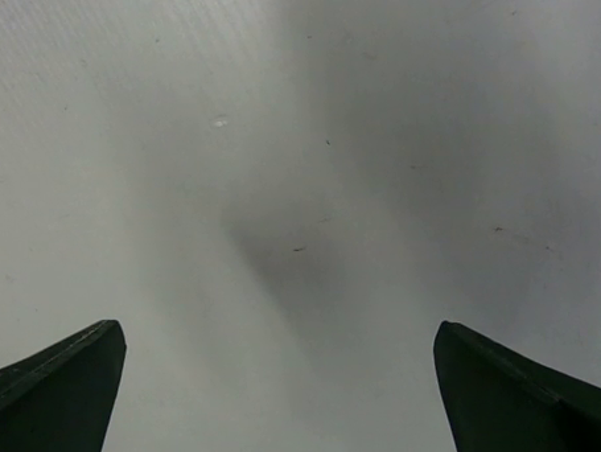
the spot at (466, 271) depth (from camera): 0.18 meters
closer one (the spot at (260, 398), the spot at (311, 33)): the spot at (311, 33)
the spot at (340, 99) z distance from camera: 0.16 meters
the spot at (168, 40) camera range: 0.16 meters
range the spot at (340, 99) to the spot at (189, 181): 0.06 meters
